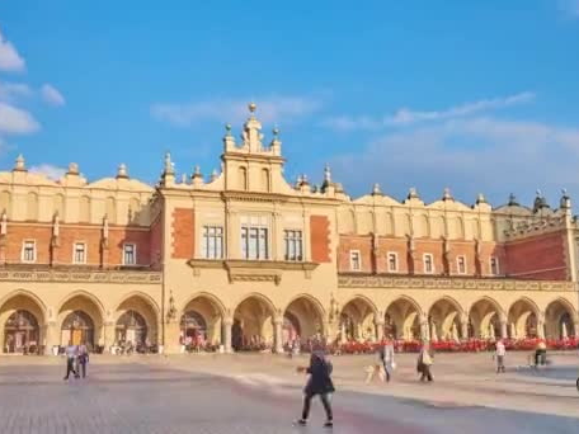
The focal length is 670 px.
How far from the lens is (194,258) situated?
4198cm

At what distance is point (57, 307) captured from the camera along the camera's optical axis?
3787cm

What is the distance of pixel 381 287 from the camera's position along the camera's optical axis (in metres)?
46.2

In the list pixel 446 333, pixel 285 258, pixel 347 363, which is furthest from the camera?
pixel 446 333

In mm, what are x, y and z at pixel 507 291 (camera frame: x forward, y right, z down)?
(49912, 15770, 5392)

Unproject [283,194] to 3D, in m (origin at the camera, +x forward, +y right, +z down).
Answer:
(44.93, -0.39, -1.48)

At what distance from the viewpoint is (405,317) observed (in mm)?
51422

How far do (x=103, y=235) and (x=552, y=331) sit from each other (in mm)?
35772

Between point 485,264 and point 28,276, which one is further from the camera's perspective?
point 485,264

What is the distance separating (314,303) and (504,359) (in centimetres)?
1371

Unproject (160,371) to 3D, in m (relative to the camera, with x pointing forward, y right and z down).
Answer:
(26.84, -5.18, 6.20)

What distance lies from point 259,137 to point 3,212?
18464 millimetres

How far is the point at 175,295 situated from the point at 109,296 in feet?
13.1

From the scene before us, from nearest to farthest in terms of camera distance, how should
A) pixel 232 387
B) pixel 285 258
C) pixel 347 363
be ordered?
pixel 232 387
pixel 347 363
pixel 285 258

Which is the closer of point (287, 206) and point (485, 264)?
point (287, 206)

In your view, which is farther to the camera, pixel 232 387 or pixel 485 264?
pixel 485 264

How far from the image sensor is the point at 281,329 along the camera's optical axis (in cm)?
4301

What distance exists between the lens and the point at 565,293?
51.3 metres

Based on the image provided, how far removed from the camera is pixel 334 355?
38.6 metres

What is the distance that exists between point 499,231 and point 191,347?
3087 cm

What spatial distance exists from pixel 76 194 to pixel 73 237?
3.25 metres

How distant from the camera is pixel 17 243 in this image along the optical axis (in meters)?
45.8

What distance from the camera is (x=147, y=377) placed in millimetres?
23304
